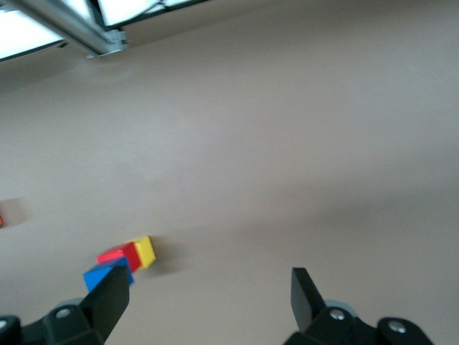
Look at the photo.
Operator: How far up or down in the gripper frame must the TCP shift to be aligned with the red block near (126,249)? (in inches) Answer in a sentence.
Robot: The gripper's vertical error to the red block near (126,249), expressed in its own frame, is 4.3 in down.
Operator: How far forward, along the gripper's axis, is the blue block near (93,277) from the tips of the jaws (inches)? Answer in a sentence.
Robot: To be level with the blue block near (93,277), the gripper must still advance 9.9 in.
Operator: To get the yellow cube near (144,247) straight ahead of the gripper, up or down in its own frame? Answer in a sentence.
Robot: In the tool frame, pointing straight at the yellow cube near (144,247) requires the gripper to move down.
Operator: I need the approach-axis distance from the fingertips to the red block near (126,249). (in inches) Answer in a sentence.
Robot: In the gripper's forward direction, the gap from the tips to the red block near (126,249) measures 12.2 in.
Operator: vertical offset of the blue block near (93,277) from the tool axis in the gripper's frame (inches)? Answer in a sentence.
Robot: The TCP, moving up or down in the gripper's frame to center on the blue block near (93,277), needs to go 5.1 in down.
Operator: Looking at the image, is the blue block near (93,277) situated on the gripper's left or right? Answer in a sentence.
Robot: Relative to the end effector, the blue block near (93,277) falls on the left.
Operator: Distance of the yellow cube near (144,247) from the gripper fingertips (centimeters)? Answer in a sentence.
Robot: Distance from the claw tips to the yellow cube near (144,247) is estimated at 40.8 cm.
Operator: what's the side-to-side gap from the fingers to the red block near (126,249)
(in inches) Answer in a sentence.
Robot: Laterally, the red block near (126,249) lies away from the gripper tips by 6.7 in to the left.
